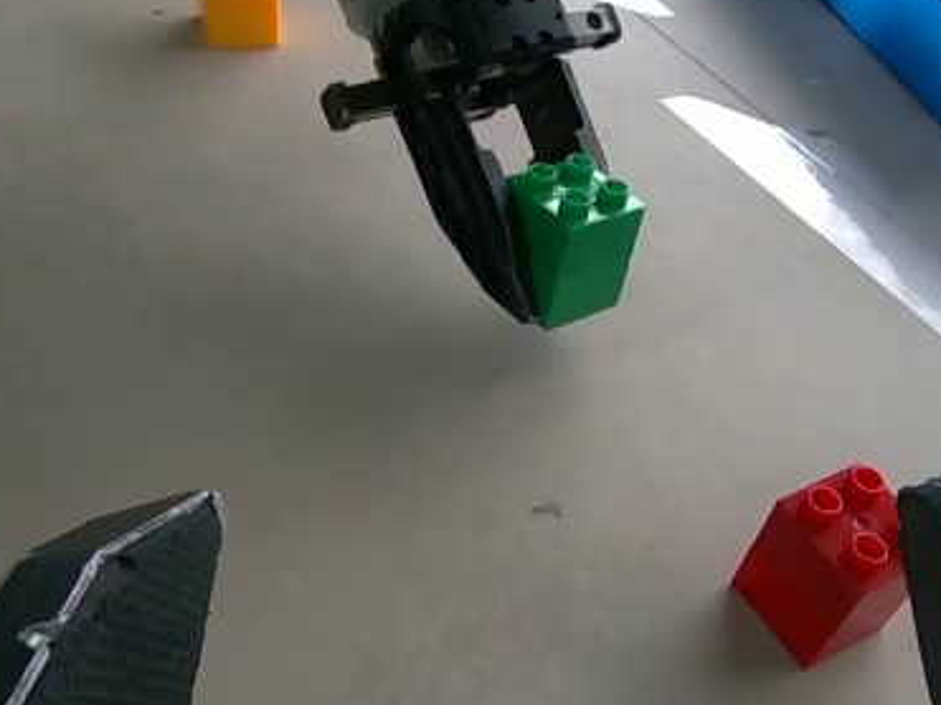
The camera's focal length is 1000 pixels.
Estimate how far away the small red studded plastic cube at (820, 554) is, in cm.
25.8
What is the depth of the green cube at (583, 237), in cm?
31.2
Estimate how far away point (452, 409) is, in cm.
29.6
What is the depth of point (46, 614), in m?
0.070
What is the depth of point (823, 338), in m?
0.346
